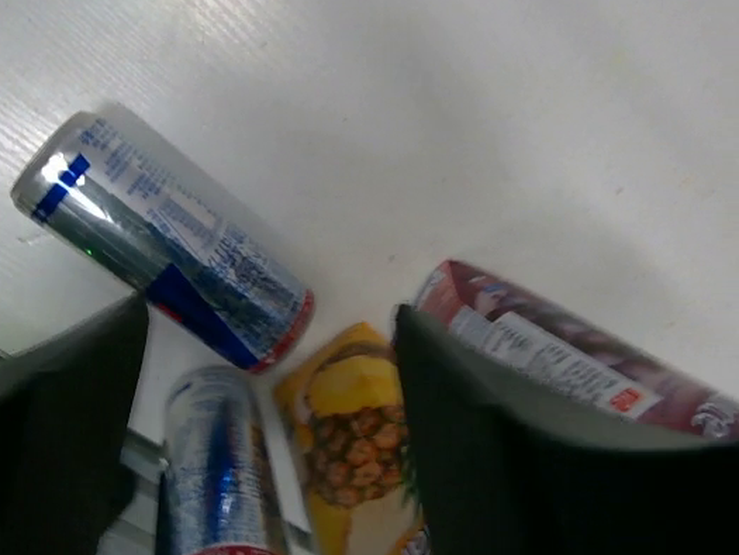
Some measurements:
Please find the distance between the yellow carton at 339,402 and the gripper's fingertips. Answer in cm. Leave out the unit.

11.9

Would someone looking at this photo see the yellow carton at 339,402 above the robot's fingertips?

no

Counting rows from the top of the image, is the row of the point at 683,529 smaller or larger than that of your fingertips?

larger

